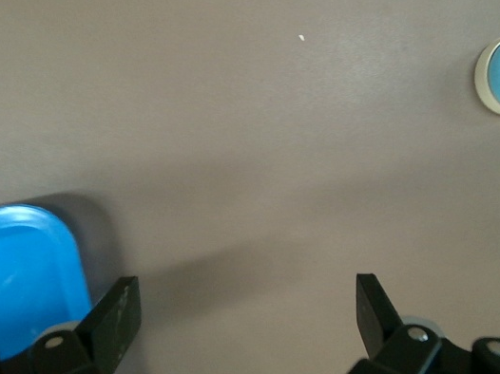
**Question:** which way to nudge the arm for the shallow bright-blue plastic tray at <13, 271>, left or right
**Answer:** Left

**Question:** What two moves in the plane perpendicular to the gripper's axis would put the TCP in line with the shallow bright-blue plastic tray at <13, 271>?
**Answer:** 177 millimeters left; 42 millimeters down

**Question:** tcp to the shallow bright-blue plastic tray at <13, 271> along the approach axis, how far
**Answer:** 99 millimeters

